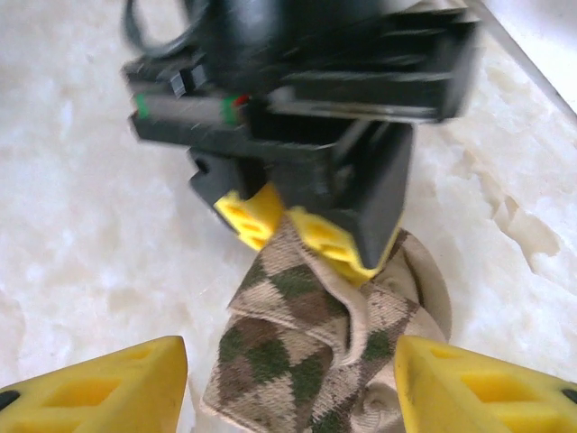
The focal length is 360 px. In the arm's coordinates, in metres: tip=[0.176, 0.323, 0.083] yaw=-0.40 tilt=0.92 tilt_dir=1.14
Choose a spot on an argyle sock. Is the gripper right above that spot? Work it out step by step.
Argyle sock: at (302, 352)
Going straight down, the gripper lands at: (286, 363)
Error right in the image ≈ 0.006 m
Error up in the image ≈ 0.004 m
Image right, in the arm's axes = (cos(yaw), sin(yaw)) = (cos(-0.40), sin(-0.40)) = (0.921, -0.389)
Image up, in the arm's axes = (-sin(yaw), cos(yaw)) = (0.389, 0.921)
Move = error right * image right + error up * image up = 0.006 * (0.921, -0.389) + 0.004 * (0.389, 0.921) = (0.007, 0.001) m
Goal = tip + move = (0.176, 0.323) + (0.007, 0.001) = (0.183, 0.324) m
Length of the move = sqrt(0.007^2 + 0.001^2) = 0.007 m
Lined up (within 0.02 m)? 0.007 < 0.02, so yes
